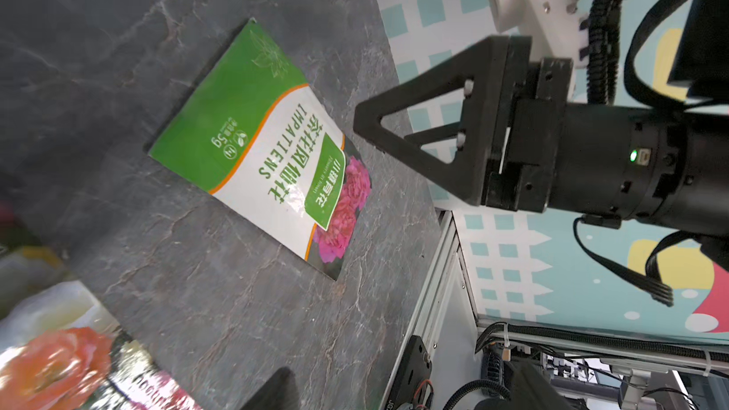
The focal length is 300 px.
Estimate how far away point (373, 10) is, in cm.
31.6
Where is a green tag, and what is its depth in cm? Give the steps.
Position in the image: (326, 186)
Edge pixels: (315, 221), (337, 146)
Size in the image = √((337 − 315)² + (221 − 146)²) = 78 px
True size ≈ 6.1 cm
Distance = focal length × true size ÷ size in the image = 300 × 6.1 ÷ 78 = 23.5 cm
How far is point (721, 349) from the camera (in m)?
0.49
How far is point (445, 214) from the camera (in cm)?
52.0
